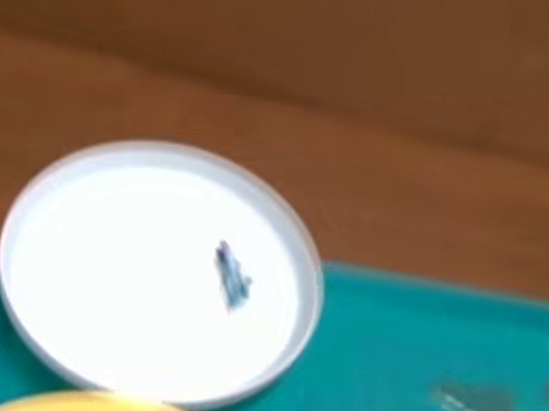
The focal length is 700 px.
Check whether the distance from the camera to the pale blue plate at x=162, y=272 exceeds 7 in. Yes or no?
Yes.

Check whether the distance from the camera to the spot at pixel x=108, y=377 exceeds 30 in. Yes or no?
No.

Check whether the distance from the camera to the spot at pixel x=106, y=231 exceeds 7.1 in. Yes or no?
Yes.

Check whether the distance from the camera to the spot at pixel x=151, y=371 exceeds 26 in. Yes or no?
No.

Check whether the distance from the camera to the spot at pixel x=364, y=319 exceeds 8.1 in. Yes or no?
Yes.

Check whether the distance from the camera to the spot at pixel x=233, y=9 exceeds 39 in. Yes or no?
No.

